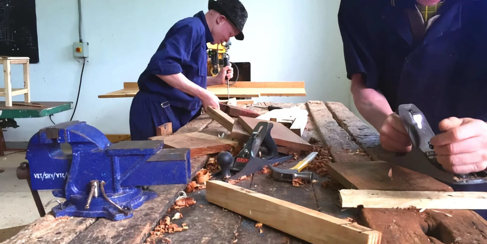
Q: How much is the width of the blue bench vise at <99, 170>?
(A) 2.2 cm
(B) 8.8 cm
(C) 4.4 cm
(D) 17.5 cm
A: (D)
Q: Depth of the blue bench vise at <99, 170> from the viewer?
(A) 35.8 cm
(B) 90.7 cm
(C) 144.5 cm
(D) 57.0 cm
A: (B)
Q: how long the blue bench vise at <99, 170> is?
(A) 20.8 cm
(B) 12.0 cm
(C) 62.4 cm
(D) 36.0 cm
A: (D)
